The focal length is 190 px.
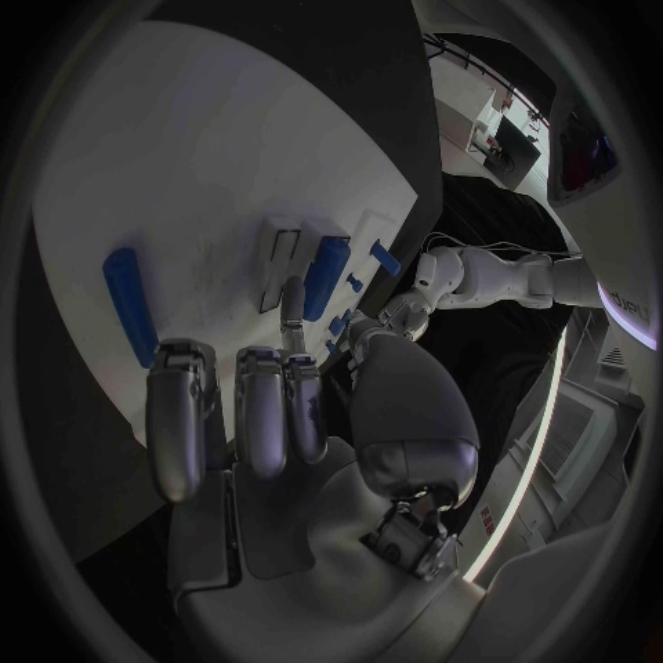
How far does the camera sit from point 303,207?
115mm

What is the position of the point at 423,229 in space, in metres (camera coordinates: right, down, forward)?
(0.286, -0.238, 0.477)

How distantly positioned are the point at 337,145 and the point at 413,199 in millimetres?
234

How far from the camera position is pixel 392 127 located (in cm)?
12.3

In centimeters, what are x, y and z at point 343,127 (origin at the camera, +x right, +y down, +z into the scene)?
(1.1, -10.5, 9.3)

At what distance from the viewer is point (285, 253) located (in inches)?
4.48

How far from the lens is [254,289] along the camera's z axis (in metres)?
0.127

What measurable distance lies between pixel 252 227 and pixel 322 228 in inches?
2.04

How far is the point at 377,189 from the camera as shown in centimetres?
17.0

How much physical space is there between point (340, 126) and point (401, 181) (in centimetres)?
14.4

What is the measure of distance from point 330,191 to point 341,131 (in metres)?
0.037

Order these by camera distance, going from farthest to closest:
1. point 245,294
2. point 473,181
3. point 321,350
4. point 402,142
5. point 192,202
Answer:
point 473,181 > point 321,350 > point 402,142 > point 245,294 > point 192,202

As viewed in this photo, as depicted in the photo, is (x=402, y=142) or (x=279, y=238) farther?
(x=402, y=142)

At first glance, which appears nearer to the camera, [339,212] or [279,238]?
[279,238]

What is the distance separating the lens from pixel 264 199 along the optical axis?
0.090 metres

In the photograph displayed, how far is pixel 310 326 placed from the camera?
259 millimetres

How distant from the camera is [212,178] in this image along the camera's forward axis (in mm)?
62

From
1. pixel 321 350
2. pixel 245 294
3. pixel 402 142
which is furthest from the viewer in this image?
pixel 321 350

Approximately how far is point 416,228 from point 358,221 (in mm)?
319

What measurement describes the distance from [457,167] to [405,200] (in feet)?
4.905

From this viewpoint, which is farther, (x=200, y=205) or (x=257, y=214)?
(x=257, y=214)

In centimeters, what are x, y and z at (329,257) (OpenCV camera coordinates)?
(0.2, -4.2, 13.0)

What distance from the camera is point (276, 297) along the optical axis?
137 millimetres
